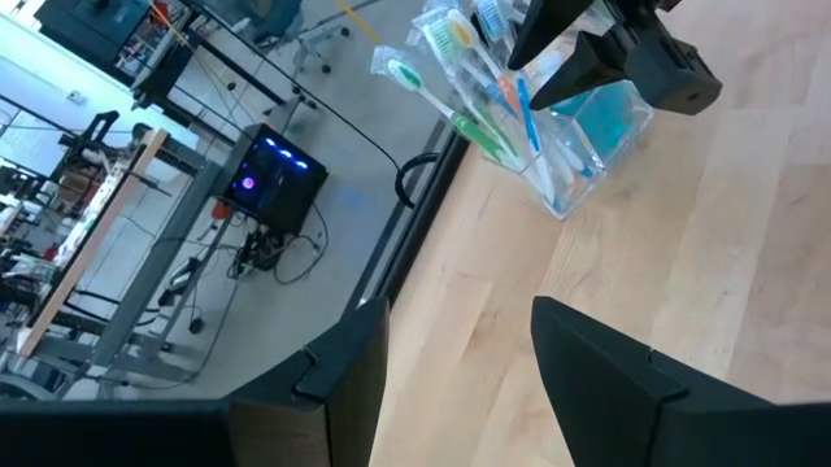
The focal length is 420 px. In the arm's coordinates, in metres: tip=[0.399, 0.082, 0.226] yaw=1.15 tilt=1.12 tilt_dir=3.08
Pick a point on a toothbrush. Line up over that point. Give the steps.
Toothbrush: pixel (408, 78)
Going straight down, the gripper lands at: (655, 452)
Gap right in the image ~ -0.063 m
Gap up in the image ~ 0.239 m
Image right, in the arm's axes = (cos(yaw), sin(yaw)) = (cos(1.15), sin(1.15)) = (0.408, 0.913)
Image up, in the arm's axes = (-sin(yaw), cos(yaw)) = (-0.913, 0.408)
Move = gap right * image right + gap up * image up = -0.063 * (0.408, 0.913) + 0.239 * (-0.913, 0.408) = (-0.244, 0.040) m
Target = tip + move = (0.399, 0.082) + (-0.244, 0.040) = (0.155, 0.122) m
Distance to move = sqrt((-0.244)**2 + 0.040**2) = 0.247 m
Already lined up (within 0.02 m)? 0.247 >= 0.02, so no
